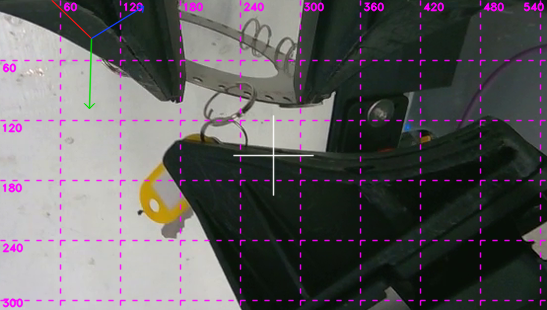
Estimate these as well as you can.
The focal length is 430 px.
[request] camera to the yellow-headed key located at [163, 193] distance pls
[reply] 179 millimeters.
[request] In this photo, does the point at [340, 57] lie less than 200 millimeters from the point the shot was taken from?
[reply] Yes.
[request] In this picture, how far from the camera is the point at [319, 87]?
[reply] 124 millimeters.
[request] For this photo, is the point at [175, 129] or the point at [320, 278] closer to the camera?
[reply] The point at [320, 278].
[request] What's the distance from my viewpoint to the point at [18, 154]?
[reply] 316 millimeters.
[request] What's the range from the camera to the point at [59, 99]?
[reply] 307 millimeters.
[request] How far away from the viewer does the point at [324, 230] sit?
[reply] 146 millimeters.
